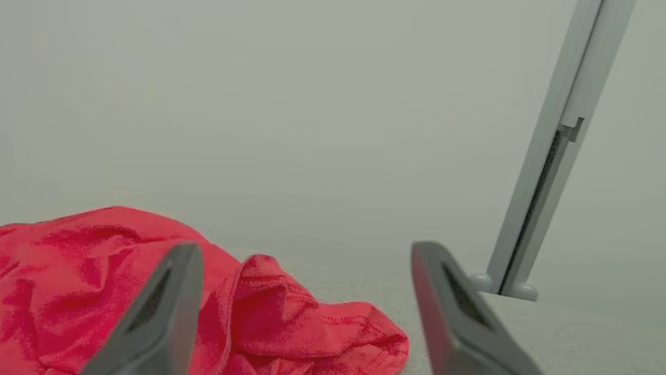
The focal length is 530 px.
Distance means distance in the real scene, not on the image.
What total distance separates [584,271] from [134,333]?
0.848 m

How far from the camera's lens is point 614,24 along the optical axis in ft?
2.285

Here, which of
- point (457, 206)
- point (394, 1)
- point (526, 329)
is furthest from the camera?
point (457, 206)

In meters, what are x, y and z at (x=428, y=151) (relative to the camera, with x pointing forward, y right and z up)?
(0.767, 0.138, 0.051)

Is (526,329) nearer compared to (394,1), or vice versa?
(526,329)

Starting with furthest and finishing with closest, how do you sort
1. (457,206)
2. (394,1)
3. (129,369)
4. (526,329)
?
(457,206) > (394,1) > (526,329) > (129,369)

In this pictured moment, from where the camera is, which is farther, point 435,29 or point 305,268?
point 435,29

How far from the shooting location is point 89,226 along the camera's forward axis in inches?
14.36

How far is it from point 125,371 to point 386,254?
0.767m

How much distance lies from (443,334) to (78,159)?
0.835 meters

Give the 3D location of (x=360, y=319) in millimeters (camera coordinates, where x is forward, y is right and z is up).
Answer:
(338, 18, -85)

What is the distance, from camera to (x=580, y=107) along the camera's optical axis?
2.410 ft

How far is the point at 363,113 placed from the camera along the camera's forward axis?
75.6cm

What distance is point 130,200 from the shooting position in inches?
32.27

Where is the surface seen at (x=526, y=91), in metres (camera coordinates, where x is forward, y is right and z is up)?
(0.731, 0.263, 0.130)

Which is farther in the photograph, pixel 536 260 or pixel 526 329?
pixel 536 260

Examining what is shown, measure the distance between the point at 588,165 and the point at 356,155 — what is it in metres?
0.328

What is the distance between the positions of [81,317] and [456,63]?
58.0 centimetres

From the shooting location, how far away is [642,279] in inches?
31.70

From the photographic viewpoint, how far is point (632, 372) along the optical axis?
1.281 feet

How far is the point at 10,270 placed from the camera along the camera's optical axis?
301 mm

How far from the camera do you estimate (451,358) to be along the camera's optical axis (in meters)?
0.079

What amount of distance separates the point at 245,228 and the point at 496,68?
43.2cm
